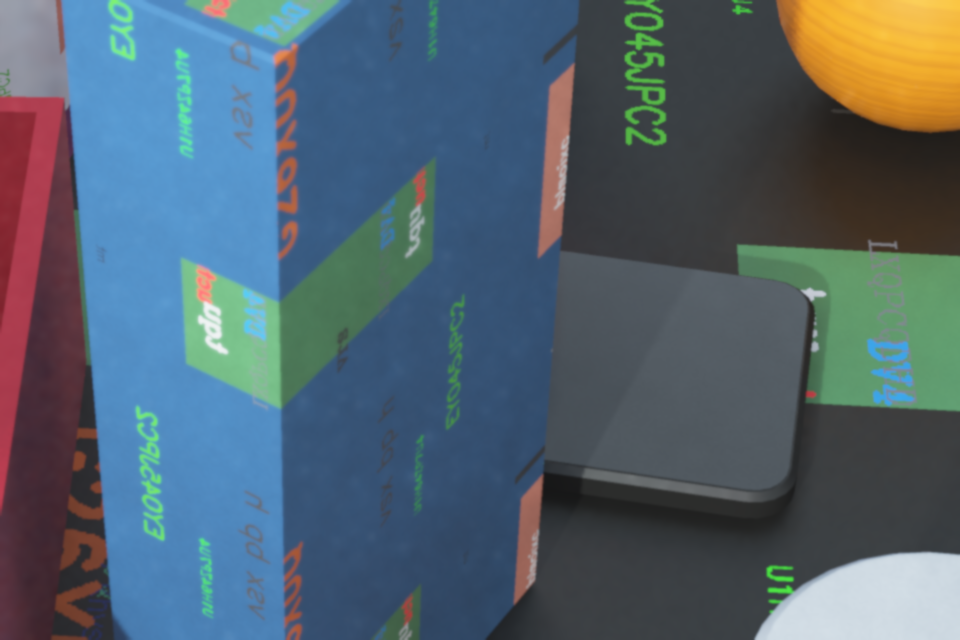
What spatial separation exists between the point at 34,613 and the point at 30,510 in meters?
0.022

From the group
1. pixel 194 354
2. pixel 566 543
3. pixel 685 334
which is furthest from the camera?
pixel 685 334

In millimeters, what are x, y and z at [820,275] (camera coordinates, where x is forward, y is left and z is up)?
(630, -82, 11)

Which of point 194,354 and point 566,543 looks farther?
point 566,543

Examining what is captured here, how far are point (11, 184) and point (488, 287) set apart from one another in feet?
0.446

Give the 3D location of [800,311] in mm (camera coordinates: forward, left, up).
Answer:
(608, -74, 2)

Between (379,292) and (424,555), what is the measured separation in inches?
3.13

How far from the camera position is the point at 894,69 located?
2.085ft

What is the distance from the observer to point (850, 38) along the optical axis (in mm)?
637

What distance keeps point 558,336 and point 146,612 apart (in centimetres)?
15.7

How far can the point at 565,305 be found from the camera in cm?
60.6

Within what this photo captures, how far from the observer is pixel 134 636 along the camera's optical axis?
0.477 metres

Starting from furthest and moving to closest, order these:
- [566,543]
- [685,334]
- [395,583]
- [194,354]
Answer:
[685,334] → [566,543] → [395,583] → [194,354]

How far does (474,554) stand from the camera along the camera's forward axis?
515mm

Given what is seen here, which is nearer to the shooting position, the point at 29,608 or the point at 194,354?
the point at 194,354

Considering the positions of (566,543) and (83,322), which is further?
(83,322)

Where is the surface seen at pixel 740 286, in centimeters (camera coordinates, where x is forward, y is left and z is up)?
(61.3, -6.1, 0.8)

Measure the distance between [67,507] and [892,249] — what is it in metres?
0.211

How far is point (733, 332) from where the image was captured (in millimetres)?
601

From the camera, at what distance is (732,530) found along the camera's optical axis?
1.857 ft

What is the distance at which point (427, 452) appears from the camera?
1.553 feet

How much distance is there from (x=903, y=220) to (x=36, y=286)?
237 millimetres

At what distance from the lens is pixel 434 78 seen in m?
0.416
